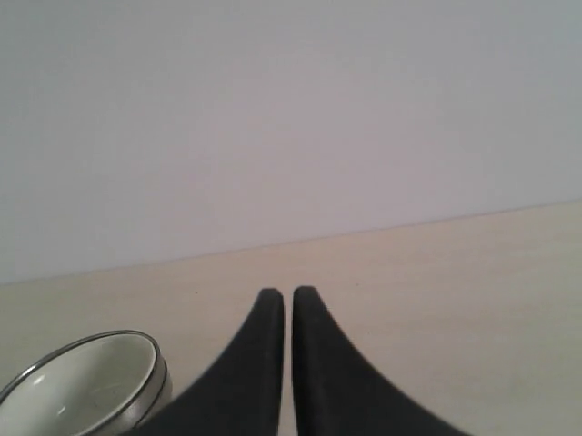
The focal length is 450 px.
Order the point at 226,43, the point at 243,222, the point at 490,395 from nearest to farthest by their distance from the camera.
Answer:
the point at 490,395 < the point at 226,43 < the point at 243,222

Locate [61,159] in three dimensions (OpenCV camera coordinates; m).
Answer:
(-0.355, -0.062, 0.703)

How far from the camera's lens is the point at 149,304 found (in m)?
0.62

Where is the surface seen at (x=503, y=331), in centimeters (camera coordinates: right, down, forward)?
(20.7, 12.9, 43.8)

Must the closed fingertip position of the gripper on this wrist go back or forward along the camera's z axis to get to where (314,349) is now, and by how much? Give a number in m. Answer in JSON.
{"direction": "back", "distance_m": 0.036}

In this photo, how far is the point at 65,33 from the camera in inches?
24.26

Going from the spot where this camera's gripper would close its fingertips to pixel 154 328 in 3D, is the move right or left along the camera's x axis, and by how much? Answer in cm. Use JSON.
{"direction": "left", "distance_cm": 16.8}

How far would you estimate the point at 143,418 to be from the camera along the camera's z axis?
0.34m

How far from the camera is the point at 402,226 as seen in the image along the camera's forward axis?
2.313 feet

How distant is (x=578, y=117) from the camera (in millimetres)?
613

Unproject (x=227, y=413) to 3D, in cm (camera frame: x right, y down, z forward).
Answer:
(-0.9, 3.0, 6.4)

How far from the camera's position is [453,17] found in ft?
1.89

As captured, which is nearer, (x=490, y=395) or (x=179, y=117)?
(x=490, y=395)

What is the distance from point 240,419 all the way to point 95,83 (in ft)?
2.21

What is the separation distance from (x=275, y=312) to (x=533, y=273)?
0.51m

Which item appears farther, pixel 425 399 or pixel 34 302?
pixel 34 302

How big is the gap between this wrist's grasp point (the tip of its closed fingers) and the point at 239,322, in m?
0.44

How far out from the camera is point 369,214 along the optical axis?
70.1 centimetres

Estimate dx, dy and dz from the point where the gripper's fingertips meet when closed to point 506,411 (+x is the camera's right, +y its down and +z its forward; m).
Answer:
(0.169, 0.134, 0.232)

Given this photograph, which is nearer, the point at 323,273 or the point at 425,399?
the point at 425,399

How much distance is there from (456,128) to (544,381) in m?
0.36

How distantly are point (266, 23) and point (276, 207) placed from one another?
0.27 m

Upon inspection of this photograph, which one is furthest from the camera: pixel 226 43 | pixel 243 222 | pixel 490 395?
pixel 243 222

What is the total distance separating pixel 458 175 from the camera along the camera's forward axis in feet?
2.17

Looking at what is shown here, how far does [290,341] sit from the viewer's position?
3.89 inches

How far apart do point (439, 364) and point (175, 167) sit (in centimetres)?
46.7

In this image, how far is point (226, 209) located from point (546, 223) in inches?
18.30
